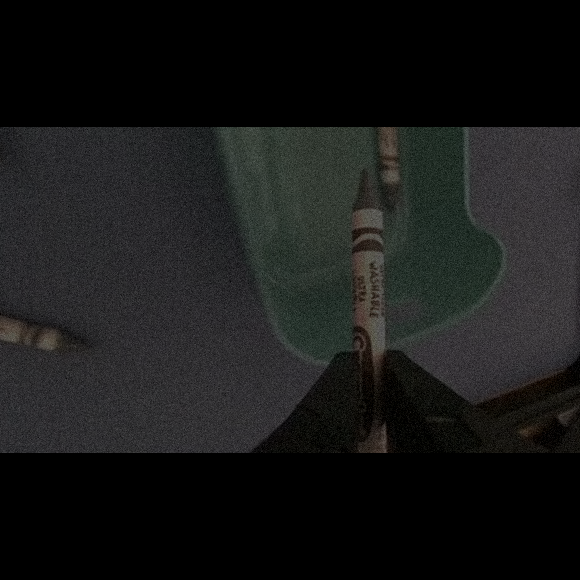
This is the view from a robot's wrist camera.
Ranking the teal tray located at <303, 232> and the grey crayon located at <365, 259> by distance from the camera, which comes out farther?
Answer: That would be the teal tray.
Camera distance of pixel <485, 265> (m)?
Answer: 0.170 metres from the camera.
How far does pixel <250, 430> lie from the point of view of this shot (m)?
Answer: It's 0.215 metres away.
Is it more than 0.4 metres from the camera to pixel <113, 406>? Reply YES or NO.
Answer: NO.
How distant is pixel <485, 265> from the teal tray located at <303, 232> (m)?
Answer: 0.081 metres or so.
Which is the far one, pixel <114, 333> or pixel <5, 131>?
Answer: Pixel <114, 333>, by depth.
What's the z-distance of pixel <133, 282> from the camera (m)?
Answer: Around 0.175 metres.
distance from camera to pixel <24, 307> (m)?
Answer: Estimated at 0.165 metres.
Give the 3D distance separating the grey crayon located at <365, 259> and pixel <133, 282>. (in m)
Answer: It comes to 0.106 metres.
